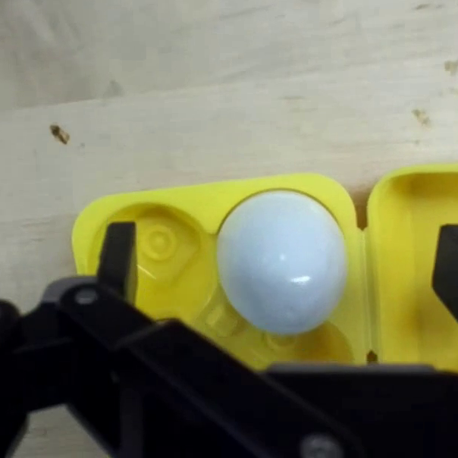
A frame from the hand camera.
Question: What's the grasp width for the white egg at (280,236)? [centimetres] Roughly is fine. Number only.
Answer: 4

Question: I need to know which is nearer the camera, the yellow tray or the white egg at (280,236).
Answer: white egg

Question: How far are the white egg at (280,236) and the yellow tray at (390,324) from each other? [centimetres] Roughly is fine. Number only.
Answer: 7

